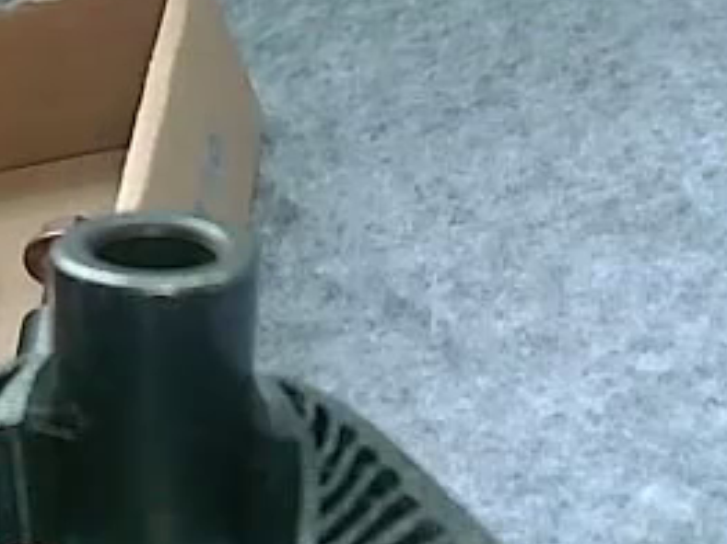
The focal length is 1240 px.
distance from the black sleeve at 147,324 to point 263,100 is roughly 0.22 metres
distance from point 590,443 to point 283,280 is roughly 0.08 metres
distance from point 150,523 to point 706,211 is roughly 0.17 metres
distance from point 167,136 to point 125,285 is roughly 0.14 metres
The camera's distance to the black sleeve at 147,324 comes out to 0.10 metres.
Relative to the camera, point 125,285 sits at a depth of 0.10 metres.
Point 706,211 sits 0.26 metres from the camera.
